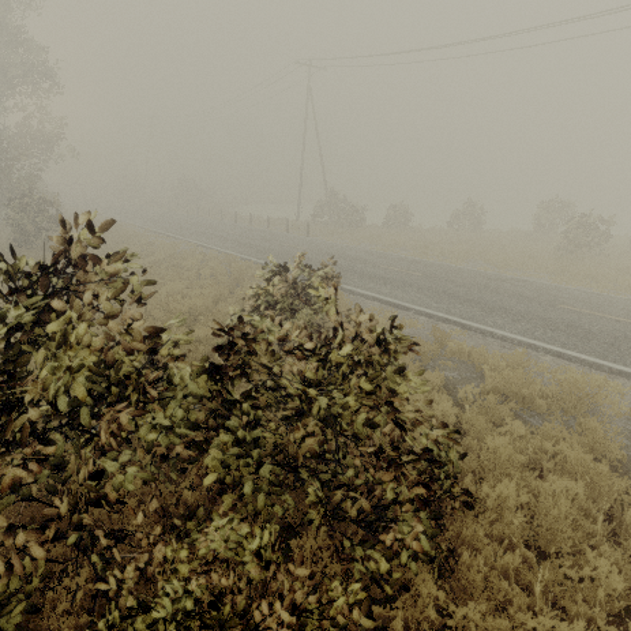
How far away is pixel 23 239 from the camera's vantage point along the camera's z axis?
2077cm

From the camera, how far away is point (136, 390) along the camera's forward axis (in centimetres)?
334

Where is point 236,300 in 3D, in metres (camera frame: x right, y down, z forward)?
(-2.64, -0.47, 14.12)

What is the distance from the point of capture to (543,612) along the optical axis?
4389mm

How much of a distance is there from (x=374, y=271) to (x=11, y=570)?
54.9ft

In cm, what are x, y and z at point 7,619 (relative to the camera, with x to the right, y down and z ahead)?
(-255, 251, 321)

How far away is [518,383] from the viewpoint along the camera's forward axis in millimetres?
8614

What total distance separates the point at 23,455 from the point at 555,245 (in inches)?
1080

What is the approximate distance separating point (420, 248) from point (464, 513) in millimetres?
20573

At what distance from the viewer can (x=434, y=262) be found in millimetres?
21724

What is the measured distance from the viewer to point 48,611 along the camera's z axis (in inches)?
148

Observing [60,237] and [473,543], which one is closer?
[60,237]

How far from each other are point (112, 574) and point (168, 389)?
69.7 inches

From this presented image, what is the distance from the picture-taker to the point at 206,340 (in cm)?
1115

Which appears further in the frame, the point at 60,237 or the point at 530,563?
the point at 530,563

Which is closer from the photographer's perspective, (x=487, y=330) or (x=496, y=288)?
(x=487, y=330)

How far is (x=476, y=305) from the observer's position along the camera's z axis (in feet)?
46.9

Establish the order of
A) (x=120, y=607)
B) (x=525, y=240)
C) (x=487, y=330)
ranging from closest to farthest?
(x=120, y=607) < (x=487, y=330) < (x=525, y=240)

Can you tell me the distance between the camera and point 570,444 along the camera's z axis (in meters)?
6.85

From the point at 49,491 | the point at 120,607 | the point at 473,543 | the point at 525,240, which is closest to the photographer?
the point at 120,607
